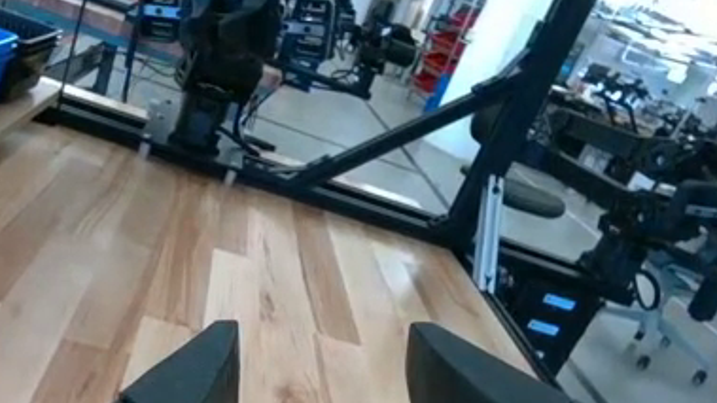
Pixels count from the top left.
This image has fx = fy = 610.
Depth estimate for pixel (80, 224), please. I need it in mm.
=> 500 millimetres
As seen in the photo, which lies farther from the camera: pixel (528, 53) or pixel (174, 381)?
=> pixel (528, 53)
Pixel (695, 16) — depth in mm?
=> 3928 millimetres
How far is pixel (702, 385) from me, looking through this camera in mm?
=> 3590 millimetres
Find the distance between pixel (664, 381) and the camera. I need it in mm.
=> 3407 millimetres
